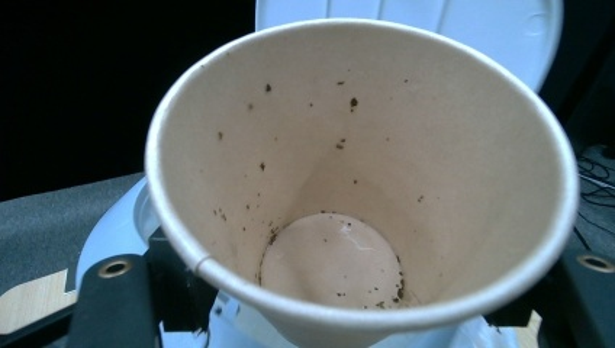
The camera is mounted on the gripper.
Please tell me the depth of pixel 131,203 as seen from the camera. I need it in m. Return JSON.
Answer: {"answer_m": 0.176}
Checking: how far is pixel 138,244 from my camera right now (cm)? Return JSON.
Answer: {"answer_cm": 15.1}
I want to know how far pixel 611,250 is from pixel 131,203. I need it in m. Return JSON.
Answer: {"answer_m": 1.724}
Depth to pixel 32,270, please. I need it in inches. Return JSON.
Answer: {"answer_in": 43.2}
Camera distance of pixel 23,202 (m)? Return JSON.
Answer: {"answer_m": 1.310}
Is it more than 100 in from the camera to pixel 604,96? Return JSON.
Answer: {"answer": false}
